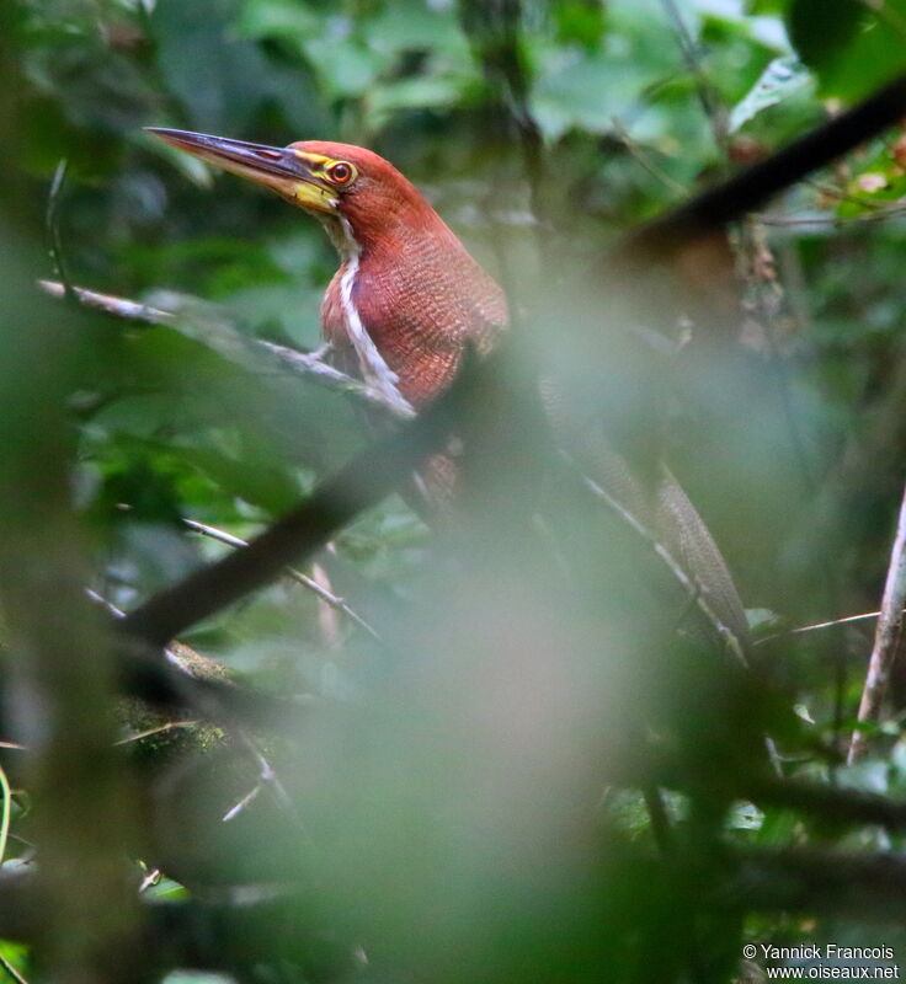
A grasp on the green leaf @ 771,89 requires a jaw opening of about 2.0 cm.
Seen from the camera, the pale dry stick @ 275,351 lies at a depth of 83.2 cm.
